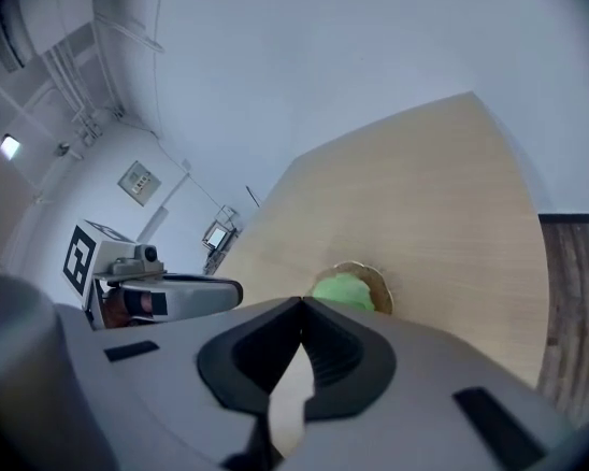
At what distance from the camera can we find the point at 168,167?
196.4cm

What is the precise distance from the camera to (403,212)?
0.912 feet

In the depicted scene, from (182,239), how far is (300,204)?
243.0 cm

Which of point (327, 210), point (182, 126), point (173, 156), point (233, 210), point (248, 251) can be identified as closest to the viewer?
point (327, 210)

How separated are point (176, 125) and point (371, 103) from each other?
1.842m

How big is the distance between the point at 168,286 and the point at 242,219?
9.013 ft

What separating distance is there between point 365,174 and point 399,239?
0.787 ft

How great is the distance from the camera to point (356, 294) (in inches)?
8.19

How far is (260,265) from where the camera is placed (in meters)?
0.529

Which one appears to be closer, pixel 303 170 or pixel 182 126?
pixel 303 170

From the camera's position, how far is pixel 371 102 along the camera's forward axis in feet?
1.636

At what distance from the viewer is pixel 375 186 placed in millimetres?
366

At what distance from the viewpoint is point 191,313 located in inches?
4.90

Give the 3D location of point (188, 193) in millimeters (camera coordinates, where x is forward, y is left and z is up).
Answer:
(2206, 1643, 631)

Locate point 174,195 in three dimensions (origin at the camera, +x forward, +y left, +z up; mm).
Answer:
(2095, 1820, 579)

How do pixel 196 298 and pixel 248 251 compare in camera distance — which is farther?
pixel 248 251

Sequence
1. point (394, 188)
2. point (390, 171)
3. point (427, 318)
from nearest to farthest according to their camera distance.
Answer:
point (427, 318)
point (394, 188)
point (390, 171)

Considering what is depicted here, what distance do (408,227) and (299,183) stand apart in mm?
531

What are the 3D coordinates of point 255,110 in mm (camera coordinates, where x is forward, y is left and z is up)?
(789, 239, 737)

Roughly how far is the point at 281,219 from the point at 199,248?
92.19 inches

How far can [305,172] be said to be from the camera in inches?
28.39

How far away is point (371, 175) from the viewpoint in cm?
39.8

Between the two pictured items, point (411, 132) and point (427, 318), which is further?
point (411, 132)
